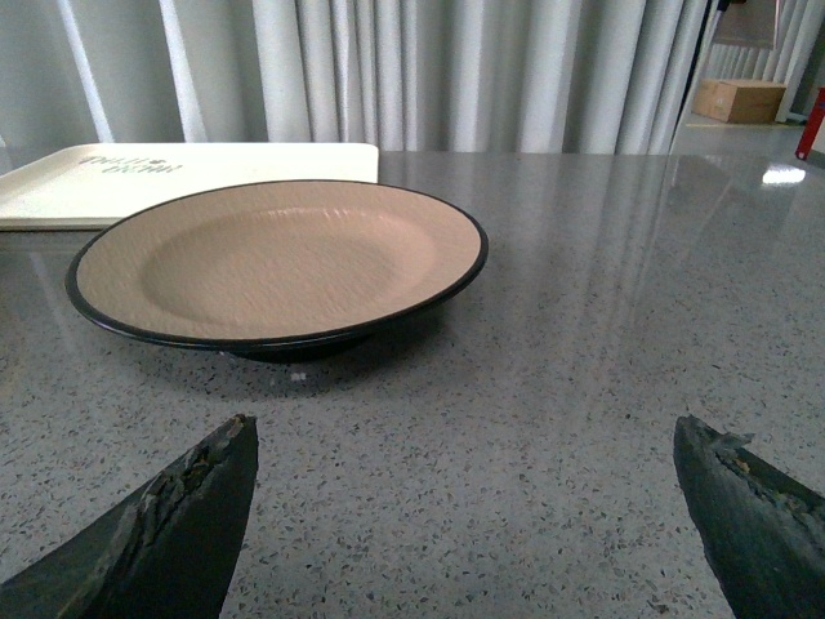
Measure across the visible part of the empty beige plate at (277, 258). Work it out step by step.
Actual size ≈ 20.2 cm
Opposite edges: (66, 283), (485, 261)
Size in pixels = √((485 - 66)² + (283 - 261)²) = 420 px
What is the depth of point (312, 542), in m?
0.177
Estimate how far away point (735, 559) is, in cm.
8.2
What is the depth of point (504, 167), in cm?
64.7
